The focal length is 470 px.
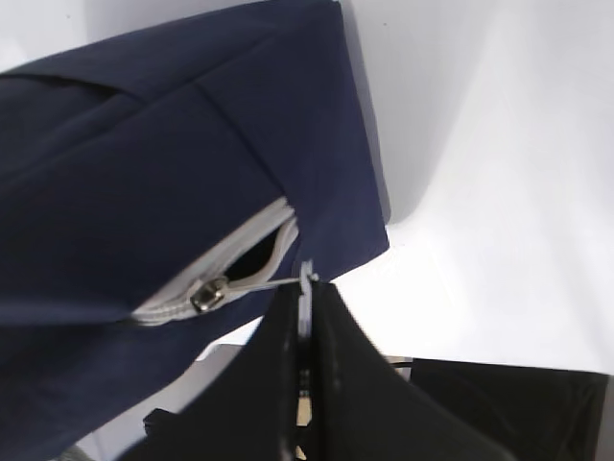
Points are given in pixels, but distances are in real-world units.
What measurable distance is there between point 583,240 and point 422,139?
8.6 cm

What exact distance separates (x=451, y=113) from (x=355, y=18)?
0.065 meters

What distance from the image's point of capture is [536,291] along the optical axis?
240 mm

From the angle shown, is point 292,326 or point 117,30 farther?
point 117,30

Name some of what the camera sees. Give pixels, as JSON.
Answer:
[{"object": "metal slider", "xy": [206, 293]}]

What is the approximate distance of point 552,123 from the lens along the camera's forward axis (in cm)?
20.1

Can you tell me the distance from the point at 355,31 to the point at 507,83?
2.98 inches

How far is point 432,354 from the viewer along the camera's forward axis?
0.299m

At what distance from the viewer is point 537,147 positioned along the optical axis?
0.683 feet

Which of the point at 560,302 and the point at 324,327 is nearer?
the point at 324,327

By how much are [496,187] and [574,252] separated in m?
0.045

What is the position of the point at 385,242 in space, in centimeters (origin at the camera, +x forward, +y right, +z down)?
(26.0, 4.2, 1.6)

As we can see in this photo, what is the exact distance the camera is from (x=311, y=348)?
102 millimetres

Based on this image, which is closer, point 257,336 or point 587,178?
point 257,336

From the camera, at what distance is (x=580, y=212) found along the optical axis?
0.210 meters

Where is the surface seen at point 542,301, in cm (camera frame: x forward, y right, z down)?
(24.0, 11.8, 4.4)

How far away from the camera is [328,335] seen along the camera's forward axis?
0.090m

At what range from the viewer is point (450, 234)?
252 mm
